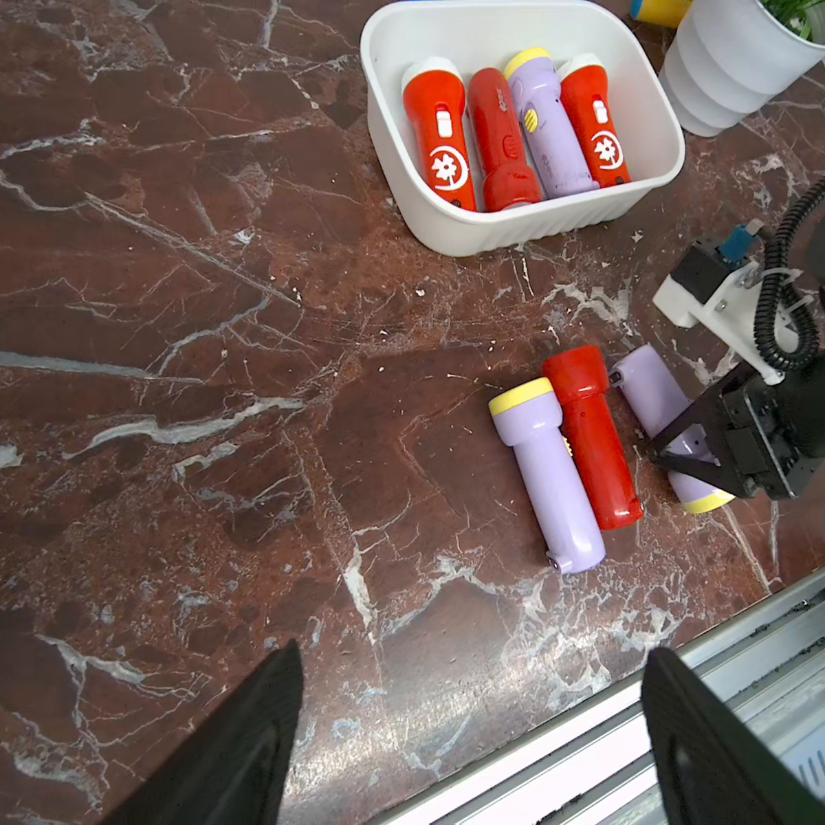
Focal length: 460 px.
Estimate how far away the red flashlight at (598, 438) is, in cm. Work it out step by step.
True size ≈ 12.1 cm
Endpoints: (568, 351), (628, 524)
Size in the image = √((628 - 568)² + (524 - 351)²) = 183 px
Depth = focal length · true size / size in the image = 460 · 12.1 / 183 = 30.4 cm
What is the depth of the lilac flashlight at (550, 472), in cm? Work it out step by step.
True size ≈ 12.0 cm
Endpoints: (516, 387), (589, 568)
Size in the image = √((589 - 516)² + (568 - 387)²) = 195 px
Depth = focal length · true size / size in the image = 460 · 12.0 / 195 = 28.3 cm
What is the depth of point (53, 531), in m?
0.245
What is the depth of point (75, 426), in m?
0.258
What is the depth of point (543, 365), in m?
0.346
